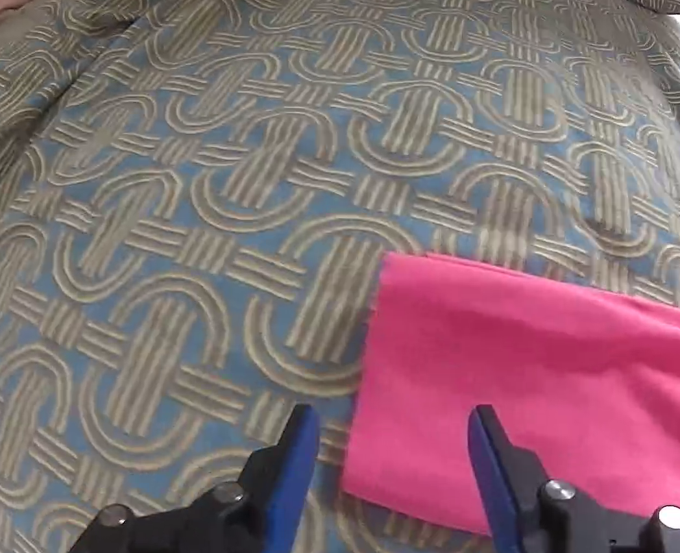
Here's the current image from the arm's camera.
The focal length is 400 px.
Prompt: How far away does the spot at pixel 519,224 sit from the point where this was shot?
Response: 186 mm

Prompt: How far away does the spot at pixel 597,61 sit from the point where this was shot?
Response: 258 mm

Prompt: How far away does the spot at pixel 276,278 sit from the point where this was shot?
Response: 176 mm

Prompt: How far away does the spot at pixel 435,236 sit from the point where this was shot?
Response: 184 mm

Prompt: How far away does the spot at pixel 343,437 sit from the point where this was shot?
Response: 145 mm

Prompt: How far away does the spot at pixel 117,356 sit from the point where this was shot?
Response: 161 mm

